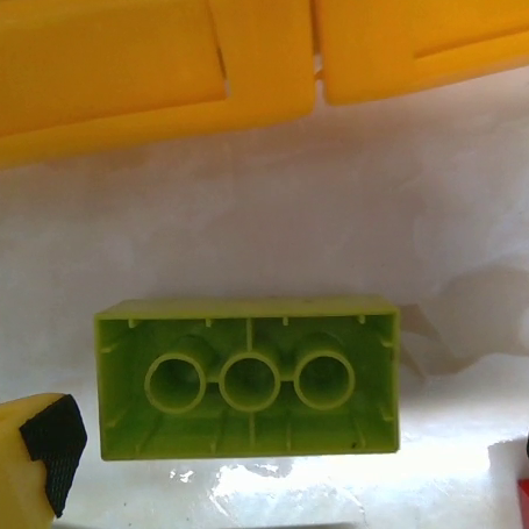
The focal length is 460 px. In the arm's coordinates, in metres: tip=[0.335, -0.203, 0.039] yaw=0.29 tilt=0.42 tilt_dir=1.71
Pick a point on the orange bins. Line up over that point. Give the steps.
Orange bins: pixel (112, 65)
Spot straight below the gripper: (302, 409)
Gap right in the image: about -0.033 m
Gap up in the image: about 0.065 m
Image right, in the arm's axes = (cos(yaw), sin(yaw)) = (cos(0.29), sin(0.29)) = (0.958, 0.286)
Image up, in the arm's axes = (-sin(yaw), cos(yaw)) = (-0.286, 0.958)
Move = gap right * image right + gap up * image up = -0.033 * (0.958, 0.286) + 0.065 * (-0.286, 0.958) = (-0.050, 0.053) m
Goal = tip + move = (0.335, -0.203) + (-0.050, 0.053) = (0.285, -0.150) m
Distance to move = sqrt((-0.050)^2 + 0.053^2) = 0.073 m
Already lined up (within 0.02 m)? 0.073 >= 0.02, so no
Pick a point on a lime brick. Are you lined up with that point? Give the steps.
Lime brick: pixel (248, 376)
Spot straight below the gripper: (302, 409)
Gap right in the image: about -0.012 m
Gap up in the image: about 0.006 m
Image right, in the arm's axes = (cos(yaw), sin(yaw)) = (cos(0.29), sin(0.29)) = (0.958, 0.286)
Image up, in the arm's axes = (-sin(yaw), cos(yaw)) = (-0.286, 0.958)
Move = gap right * image right + gap up * image up = -0.012 * (0.958, 0.286) + 0.006 * (-0.286, 0.958) = (-0.013, 0.002) m
Goal = tip + move = (0.335, -0.203) + (-0.013, 0.002) = (0.322, -0.201) m
Distance to move = sqrt((-0.013)^2 + 0.002^2) = 0.013 m
Lined up (within 0.02 m)? 0.013 < 0.02, so yes
